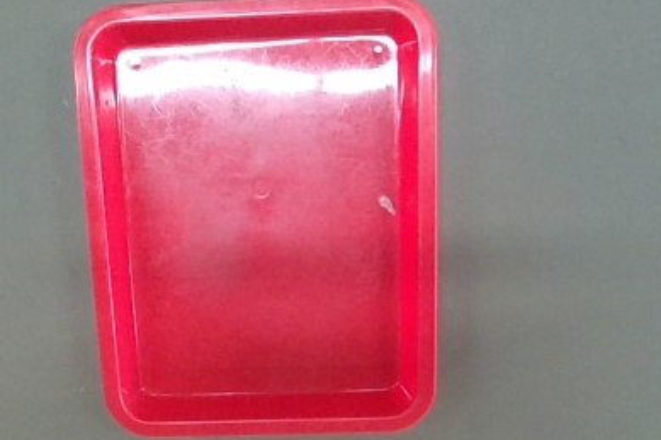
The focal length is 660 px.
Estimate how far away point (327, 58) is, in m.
0.497
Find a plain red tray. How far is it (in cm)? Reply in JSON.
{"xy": [259, 133], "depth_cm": 51.1}
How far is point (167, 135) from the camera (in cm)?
51.5
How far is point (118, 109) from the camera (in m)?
0.512
